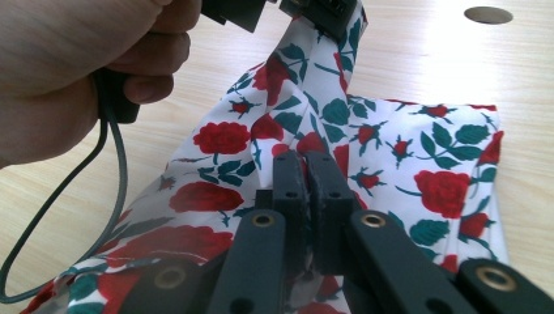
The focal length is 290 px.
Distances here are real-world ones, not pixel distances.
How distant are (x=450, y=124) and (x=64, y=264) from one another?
10.31 inches

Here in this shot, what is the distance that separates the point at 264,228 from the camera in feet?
0.218

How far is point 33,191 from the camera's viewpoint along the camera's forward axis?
0.695 feet

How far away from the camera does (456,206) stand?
0.535ft

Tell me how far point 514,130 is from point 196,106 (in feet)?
0.857

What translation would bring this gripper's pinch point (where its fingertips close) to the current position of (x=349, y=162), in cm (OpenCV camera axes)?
(4.1, -0.2, 8.3)

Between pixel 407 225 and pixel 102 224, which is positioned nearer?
pixel 407 225

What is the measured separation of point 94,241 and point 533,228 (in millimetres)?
265

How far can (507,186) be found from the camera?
18.1 cm

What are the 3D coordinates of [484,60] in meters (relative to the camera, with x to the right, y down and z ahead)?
(0.203, -0.093, 0.275)

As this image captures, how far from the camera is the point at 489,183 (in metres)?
0.161

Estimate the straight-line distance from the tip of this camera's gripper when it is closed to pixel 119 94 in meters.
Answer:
0.085

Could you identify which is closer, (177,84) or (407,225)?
(407,225)

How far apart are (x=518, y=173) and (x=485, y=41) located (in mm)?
183

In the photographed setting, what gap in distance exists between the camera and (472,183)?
167mm

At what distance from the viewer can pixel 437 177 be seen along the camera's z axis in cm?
17.7

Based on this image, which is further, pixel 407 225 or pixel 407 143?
pixel 407 143

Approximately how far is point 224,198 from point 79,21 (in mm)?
129

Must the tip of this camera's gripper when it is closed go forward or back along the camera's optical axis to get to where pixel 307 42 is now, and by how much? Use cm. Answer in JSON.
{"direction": "forward", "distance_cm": 5.5}

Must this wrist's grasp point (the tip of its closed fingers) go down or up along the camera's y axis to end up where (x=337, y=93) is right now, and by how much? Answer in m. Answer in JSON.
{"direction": "up", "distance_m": 0.044}

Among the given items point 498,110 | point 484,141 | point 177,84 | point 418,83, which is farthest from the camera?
point 177,84

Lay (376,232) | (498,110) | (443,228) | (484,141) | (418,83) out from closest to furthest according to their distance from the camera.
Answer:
(376,232), (443,228), (484,141), (498,110), (418,83)

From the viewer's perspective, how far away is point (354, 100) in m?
0.227

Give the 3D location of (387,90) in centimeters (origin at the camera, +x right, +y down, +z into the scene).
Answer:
(10.0, -5.9, 25.7)

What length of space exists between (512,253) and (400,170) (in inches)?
2.83

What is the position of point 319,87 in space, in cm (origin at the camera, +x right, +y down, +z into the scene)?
(2.5, -4.1, 16.6)

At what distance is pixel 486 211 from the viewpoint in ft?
0.497
